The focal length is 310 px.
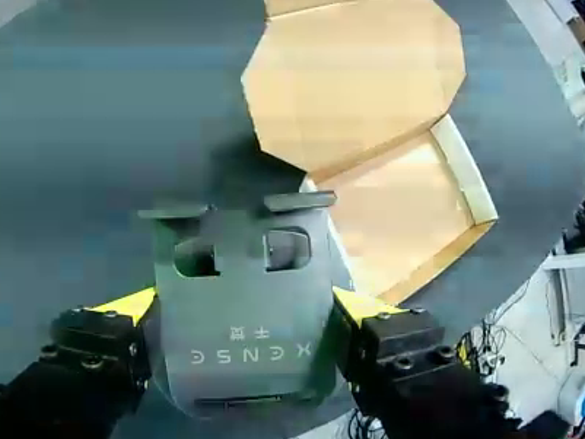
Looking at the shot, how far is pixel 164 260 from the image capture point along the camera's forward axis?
88 mm

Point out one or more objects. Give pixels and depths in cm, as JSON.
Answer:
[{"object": "dark green metal phone stand", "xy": [244, 320], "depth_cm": 9.1}, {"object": "box", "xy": [407, 203], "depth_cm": 32.7}]

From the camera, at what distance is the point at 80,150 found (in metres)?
0.27

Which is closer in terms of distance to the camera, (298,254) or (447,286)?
(298,254)

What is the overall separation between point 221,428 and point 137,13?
0.52 meters

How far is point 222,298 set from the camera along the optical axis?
0.290 ft

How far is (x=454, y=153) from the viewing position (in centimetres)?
32.8

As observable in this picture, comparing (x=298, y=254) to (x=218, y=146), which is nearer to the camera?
(x=298, y=254)

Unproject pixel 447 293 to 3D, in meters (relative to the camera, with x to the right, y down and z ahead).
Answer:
(0.186, 0.093, 0.329)

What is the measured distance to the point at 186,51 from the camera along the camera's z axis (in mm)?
308

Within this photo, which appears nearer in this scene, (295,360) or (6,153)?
(295,360)

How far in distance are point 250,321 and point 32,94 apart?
0.41 m

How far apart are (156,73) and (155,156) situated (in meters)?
0.10

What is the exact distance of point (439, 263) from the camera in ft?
0.99

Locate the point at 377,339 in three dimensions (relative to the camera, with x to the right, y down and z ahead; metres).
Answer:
(0.023, 0.032, 0.075)

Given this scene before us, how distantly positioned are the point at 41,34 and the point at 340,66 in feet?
1.40

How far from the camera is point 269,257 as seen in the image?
9.3 cm

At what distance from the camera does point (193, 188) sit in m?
0.29
